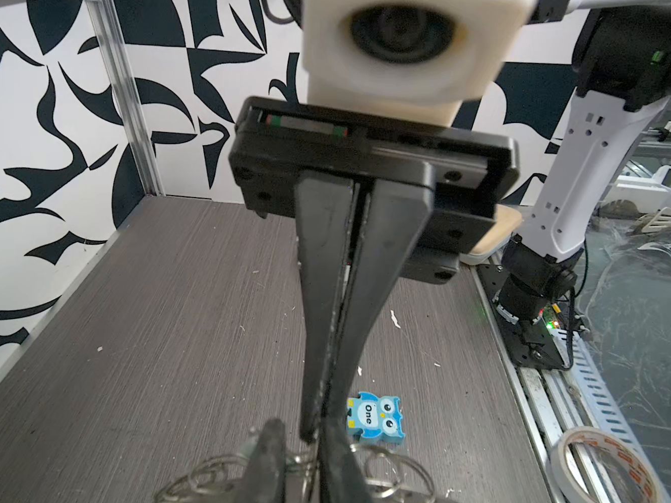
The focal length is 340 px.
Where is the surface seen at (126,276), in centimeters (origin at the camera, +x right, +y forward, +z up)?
(-38.1, 57.9, -4.2)

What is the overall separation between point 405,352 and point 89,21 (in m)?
0.773

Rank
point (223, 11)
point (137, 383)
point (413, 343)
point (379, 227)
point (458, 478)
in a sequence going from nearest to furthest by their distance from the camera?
point (379, 227), point (458, 478), point (137, 383), point (413, 343), point (223, 11)

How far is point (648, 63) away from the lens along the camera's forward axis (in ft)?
1.090

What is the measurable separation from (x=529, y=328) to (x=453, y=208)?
0.506m

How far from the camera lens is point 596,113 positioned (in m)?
0.380

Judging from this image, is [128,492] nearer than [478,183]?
No

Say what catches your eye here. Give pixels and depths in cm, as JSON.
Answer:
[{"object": "blue owl tag", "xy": [375, 415], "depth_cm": 43.1}]

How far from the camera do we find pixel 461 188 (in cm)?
13.6

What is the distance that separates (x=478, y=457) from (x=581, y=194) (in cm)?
31.4

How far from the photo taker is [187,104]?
0.699m

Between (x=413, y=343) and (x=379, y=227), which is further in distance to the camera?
(x=413, y=343)

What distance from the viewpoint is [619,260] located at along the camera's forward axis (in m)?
0.716

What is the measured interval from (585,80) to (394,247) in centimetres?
38.6

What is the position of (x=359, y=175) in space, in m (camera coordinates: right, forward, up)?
(0.008, 0.115, 0.024)

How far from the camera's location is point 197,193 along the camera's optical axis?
0.830 m

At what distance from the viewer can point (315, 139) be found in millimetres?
119

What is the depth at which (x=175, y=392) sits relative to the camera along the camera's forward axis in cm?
43.9
